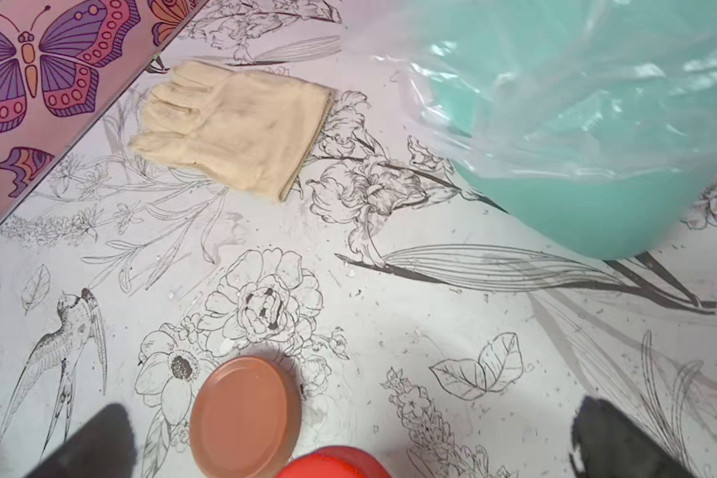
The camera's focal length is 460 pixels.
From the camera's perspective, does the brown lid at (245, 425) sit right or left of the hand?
left
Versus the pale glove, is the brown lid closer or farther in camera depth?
closer
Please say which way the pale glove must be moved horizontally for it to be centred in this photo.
right
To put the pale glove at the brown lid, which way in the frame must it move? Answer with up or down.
down
